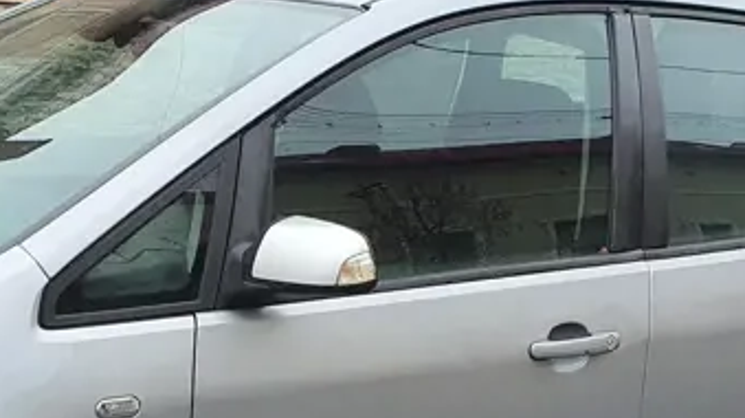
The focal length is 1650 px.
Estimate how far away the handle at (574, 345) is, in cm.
322.0
